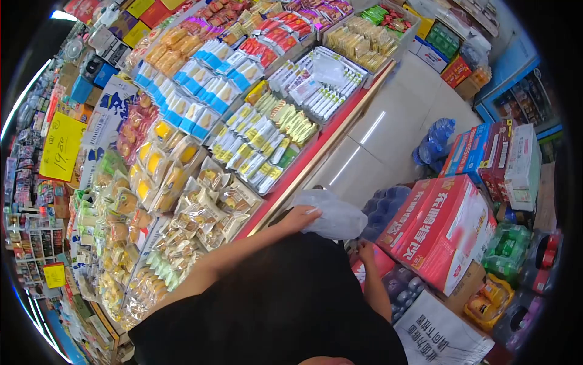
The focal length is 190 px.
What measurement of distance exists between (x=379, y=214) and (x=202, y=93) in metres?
1.05

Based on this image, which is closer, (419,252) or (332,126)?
(419,252)

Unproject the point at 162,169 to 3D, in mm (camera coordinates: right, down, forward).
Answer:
(-388, -54, 502)

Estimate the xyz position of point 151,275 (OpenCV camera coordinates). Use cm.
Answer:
(-61.3, 41.0, 62.9)

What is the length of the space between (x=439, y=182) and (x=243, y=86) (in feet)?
2.79

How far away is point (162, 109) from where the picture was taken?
48.1 centimetres

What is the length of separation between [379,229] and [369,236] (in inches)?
2.82

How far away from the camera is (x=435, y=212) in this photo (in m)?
0.52

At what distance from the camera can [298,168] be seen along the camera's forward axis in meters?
0.70

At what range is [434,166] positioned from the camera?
1205mm

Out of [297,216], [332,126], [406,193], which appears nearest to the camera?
[297,216]

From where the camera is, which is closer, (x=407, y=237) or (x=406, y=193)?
(x=407, y=237)

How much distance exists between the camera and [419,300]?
415 mm

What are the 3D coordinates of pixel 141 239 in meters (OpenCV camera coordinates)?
(-0.642, 0.237, 0.638)

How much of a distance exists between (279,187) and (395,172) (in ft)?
3.79

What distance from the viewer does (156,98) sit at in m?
0.49

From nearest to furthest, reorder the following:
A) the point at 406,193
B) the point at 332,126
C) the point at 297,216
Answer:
the point at 297,216 → the point at 332,126 → the point at 406,193

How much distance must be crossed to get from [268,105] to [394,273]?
83.8cm

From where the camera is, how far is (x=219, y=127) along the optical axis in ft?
1.87

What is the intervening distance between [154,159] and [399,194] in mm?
1154

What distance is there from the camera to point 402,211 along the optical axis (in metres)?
0.76

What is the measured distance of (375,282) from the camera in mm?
429

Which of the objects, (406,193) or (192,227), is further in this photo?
(406,193)
